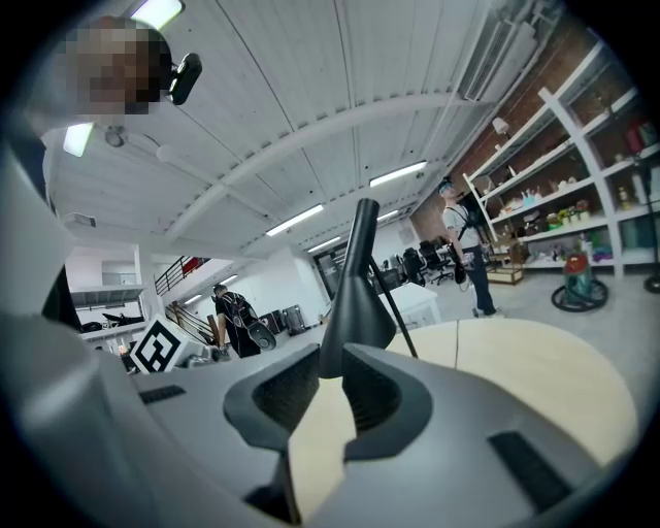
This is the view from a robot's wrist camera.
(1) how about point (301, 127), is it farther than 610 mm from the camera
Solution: Yep.
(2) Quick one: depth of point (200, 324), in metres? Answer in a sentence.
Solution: Measured from the camera, point (200, 324) is 4.062 m away.
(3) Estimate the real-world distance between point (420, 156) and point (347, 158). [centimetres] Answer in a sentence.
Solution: In the real scene, point (420, 156) and point (347, 158) are separated by 177.7 cm, point to point.
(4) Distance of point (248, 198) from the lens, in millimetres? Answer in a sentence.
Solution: The estimated depth of point (248, 198) from the camera is 2174 mm.
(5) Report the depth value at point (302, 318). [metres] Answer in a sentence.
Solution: In camera coordinates, point (302, 318) has a depth of 4.246 m.
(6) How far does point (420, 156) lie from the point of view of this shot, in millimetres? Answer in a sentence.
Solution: The z-distance from the camera to point (420, 156) is 2621 mm.
